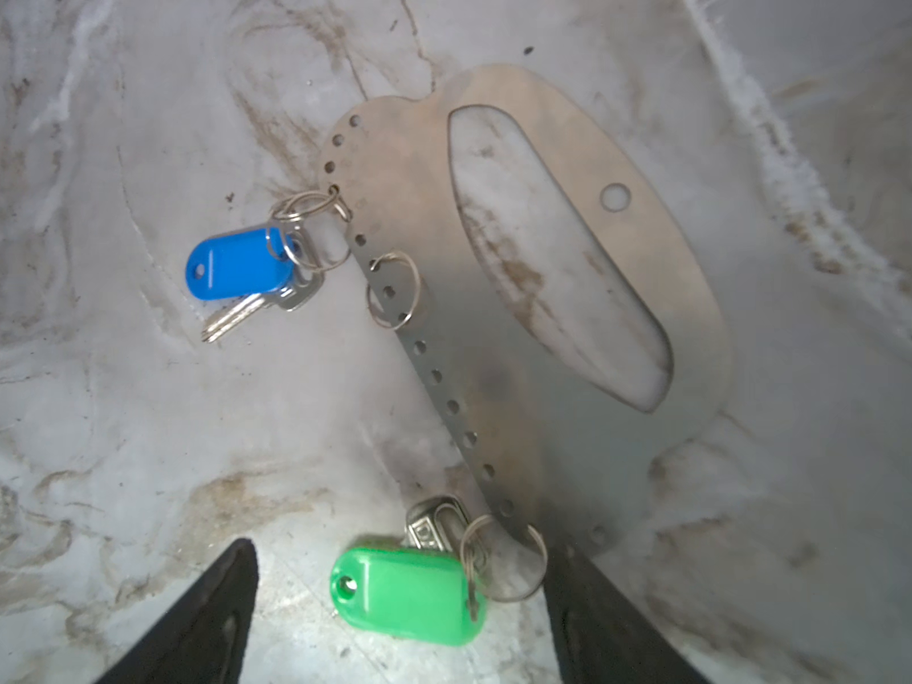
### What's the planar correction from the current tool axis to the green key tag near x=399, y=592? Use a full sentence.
To line the gripper up with the green key tag near x=399, y=592 in its own frame, it should move 0.1 cm right and 2.8 cm down.

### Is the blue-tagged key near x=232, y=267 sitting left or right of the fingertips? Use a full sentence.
In the photo, the blue-tagged key near x=232, y=267 is found to the left of the gripper.

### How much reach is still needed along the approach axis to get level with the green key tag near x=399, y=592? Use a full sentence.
Depth-wise, along the approach, the green key tag near x=399, y=592 lies in front of the fingers by 0.9 cm.

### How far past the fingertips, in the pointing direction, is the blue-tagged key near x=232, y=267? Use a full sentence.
The gripper's remaining advance to be level with the blue-tagged key near x=232, y=267 is 7.7 cm.

